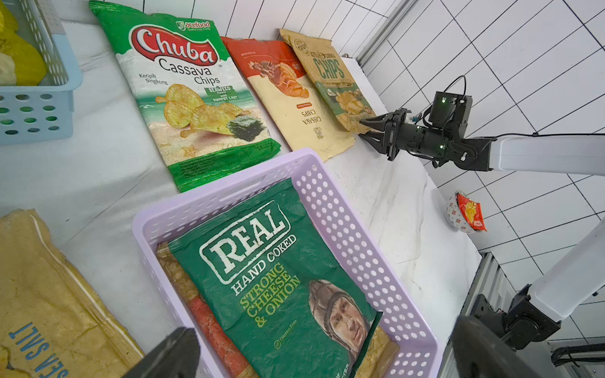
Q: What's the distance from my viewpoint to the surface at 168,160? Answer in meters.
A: 0.339m
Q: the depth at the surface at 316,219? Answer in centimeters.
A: 40.7cm
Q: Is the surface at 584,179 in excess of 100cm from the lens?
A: No
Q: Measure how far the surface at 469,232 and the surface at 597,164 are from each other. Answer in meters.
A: 0.320m
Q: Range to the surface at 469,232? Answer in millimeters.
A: 649mm
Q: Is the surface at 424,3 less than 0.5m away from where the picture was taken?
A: No
